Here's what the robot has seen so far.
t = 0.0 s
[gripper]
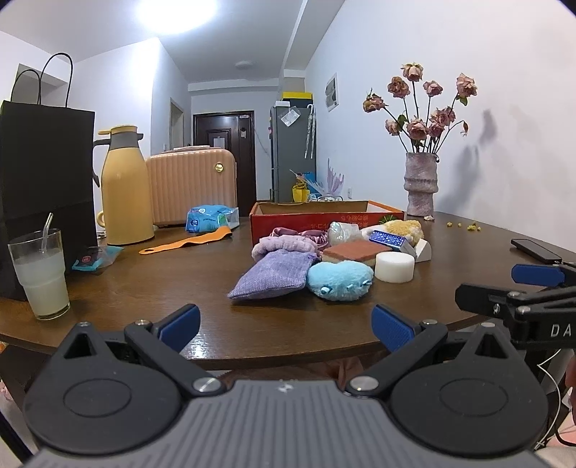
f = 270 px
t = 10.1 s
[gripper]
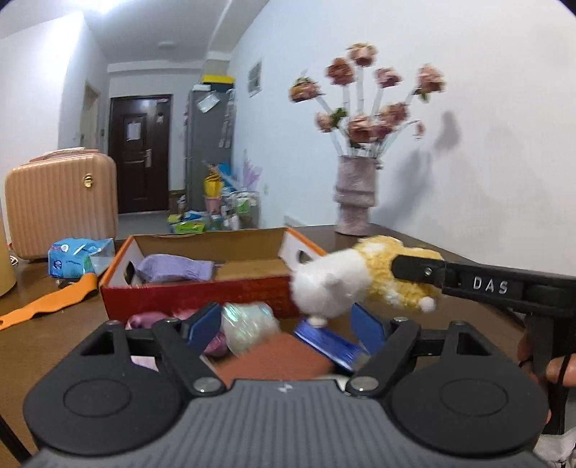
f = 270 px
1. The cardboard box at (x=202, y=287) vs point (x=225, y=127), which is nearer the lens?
cardboard box at (x=202, y=287)
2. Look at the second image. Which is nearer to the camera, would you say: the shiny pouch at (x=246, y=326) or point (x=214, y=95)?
shiny pouch at (x=246, y=326)
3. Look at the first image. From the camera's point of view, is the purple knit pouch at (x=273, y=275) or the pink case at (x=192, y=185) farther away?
pink case
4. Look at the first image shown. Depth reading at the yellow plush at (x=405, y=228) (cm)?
46.1
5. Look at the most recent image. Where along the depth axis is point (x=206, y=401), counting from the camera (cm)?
5.2
